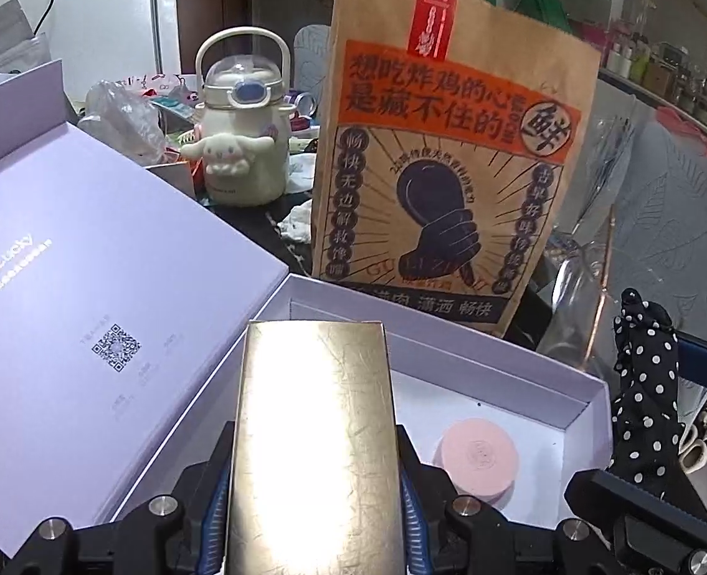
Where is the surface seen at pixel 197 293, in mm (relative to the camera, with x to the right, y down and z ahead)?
(-83, 2, 193)

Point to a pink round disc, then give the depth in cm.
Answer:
(479, 461), 18.9 cm

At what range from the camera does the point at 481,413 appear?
237mm

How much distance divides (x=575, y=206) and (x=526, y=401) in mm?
1504

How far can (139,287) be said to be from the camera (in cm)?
17.7

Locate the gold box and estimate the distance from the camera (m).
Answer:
(316,486), 0.084 m

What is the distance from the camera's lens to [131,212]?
0.200m

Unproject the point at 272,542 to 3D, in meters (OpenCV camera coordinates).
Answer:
(-0.018, 0.058, 0.073)

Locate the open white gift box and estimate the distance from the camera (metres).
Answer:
(531, 373), 0.218 metres

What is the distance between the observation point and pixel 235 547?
0.231ft

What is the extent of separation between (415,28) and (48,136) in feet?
0.829

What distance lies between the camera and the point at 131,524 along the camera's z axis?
2.29 inches

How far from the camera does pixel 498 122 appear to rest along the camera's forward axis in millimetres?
182

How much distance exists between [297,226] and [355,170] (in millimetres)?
178

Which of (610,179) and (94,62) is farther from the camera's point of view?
(610,179)

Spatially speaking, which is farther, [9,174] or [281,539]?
[9,174]

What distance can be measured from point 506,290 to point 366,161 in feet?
0.434

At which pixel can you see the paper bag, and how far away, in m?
[443,161], 0.200 m

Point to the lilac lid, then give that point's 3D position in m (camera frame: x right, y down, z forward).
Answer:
(20,311), at (-0.160, 0.006, 0.133)

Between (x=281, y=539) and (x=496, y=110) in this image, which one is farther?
(x=496, y=110)

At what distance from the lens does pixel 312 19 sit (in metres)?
2.176

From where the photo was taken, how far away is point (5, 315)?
12.8cm
